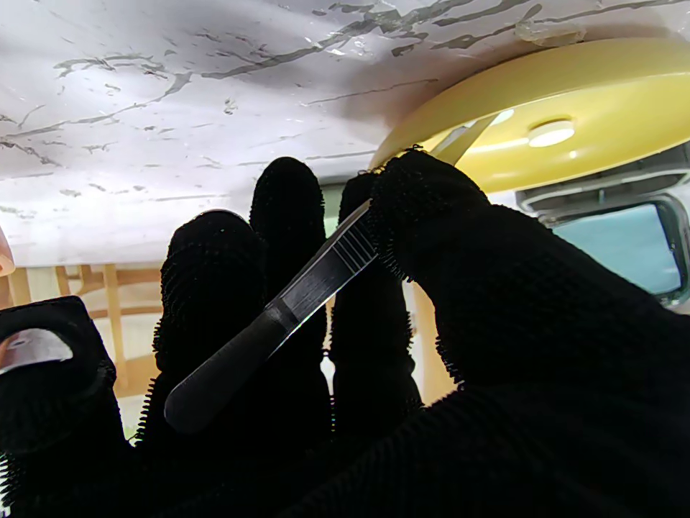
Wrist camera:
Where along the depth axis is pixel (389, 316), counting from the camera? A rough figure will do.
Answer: Roughly 12 centimetres
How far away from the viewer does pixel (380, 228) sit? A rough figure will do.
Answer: Roughly 9 centimetres
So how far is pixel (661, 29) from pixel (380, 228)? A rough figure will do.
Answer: Roughly 9 centimetres
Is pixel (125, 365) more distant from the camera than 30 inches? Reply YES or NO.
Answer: NO
